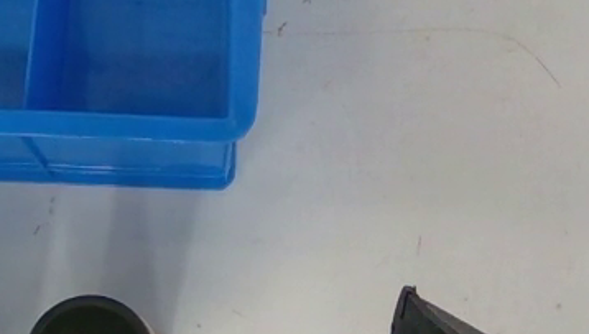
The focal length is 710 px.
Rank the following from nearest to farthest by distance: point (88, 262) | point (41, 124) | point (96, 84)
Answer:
point (41, 124) → point (88, 262) → point (96, 84)

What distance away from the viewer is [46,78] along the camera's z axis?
0.31m

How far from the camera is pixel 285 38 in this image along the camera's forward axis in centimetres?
36.4

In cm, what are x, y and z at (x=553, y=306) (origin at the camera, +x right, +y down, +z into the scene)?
(11.8, 6.5, 34.2)

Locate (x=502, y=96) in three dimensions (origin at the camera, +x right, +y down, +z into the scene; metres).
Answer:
(0.100, -0.034, 0.369)

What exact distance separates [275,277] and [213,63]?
109 mm

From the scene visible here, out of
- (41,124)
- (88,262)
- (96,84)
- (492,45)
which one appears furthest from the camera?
(492,45)

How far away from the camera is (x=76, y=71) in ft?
1.13

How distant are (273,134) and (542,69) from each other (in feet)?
0.45

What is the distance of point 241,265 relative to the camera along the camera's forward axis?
329 millimetres

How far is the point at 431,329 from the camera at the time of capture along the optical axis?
0.417 feet

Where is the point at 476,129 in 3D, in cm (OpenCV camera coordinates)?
(8.6, -1.7, 36.2)

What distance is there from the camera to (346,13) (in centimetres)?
37.2

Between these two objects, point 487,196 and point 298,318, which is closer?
point 298,318

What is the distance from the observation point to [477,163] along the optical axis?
0.36 m

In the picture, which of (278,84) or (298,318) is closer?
(298,318)

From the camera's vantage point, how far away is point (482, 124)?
36.3 centimetres

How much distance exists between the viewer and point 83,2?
1.162 feet

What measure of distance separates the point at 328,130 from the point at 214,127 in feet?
0.35

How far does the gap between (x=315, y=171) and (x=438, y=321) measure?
8.71 inches

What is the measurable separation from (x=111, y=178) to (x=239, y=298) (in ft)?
0.27

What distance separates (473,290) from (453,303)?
1.1 cm

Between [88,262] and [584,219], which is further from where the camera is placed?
[584,219]
